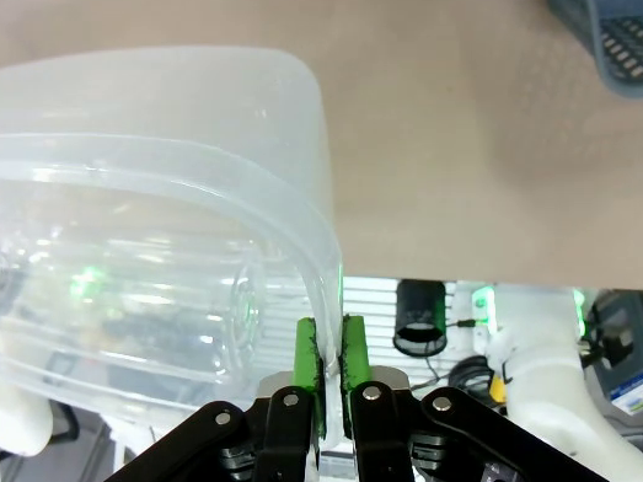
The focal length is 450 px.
Pixel 548,156 has a depth from the camera of 356 mm.
Going straight from pixel 605,300 to pixel 542,112 covers 1654 mm.
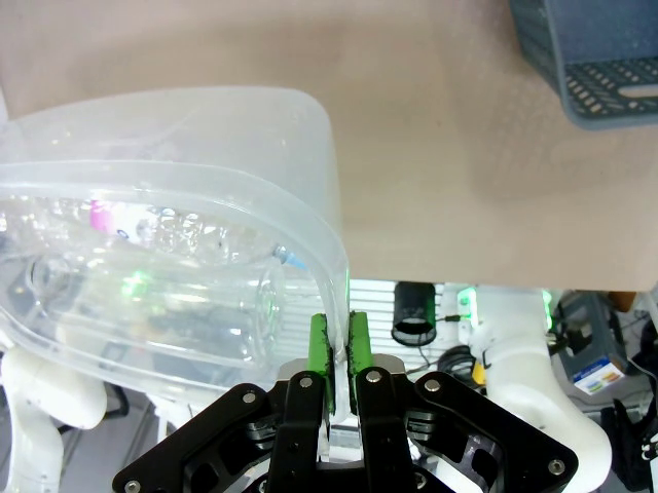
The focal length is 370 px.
Pixel 631,297 has a depth from the camera of 1402 mm.
Going straight from pixel 359,243 to pixel 606,43 covers 357 mm.
